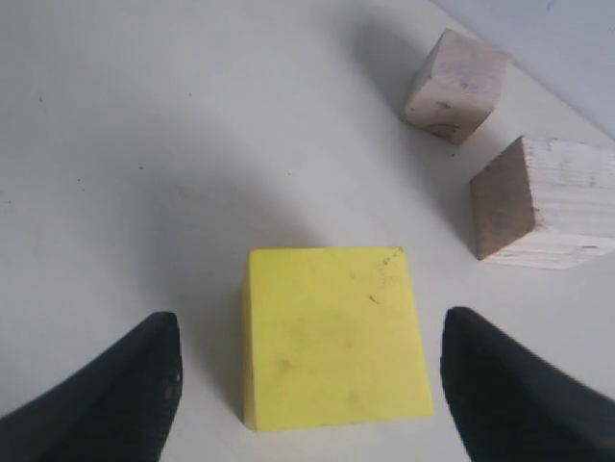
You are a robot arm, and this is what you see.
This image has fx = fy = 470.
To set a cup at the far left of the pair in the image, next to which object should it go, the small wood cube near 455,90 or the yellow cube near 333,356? The yellow cube
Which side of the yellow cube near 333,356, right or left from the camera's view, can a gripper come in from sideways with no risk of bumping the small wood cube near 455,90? Left
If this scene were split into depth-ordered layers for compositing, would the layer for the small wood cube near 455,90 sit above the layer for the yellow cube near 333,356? No
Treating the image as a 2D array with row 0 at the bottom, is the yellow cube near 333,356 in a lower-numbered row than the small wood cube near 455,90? Yes
